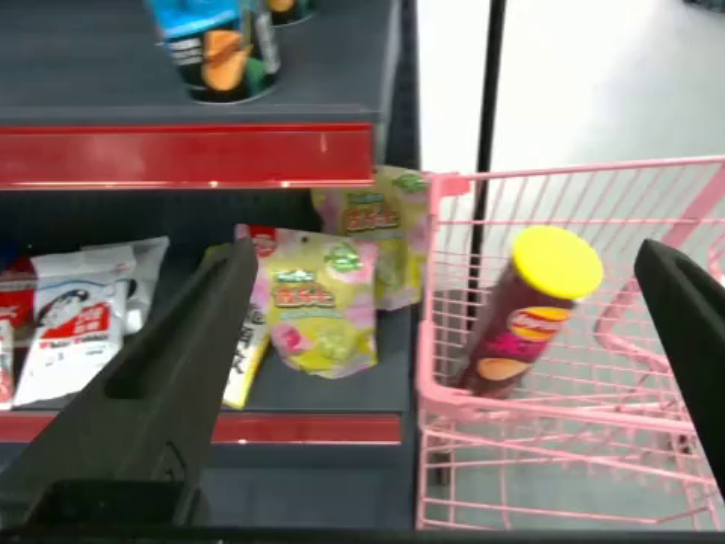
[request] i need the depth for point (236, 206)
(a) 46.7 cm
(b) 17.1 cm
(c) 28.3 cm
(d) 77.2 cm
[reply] d
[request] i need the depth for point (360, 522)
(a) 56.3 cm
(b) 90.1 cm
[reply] b
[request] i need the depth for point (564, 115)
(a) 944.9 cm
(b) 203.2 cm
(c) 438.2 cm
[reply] b
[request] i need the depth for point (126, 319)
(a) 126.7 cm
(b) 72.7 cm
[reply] b
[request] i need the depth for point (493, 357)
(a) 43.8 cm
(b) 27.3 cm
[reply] a
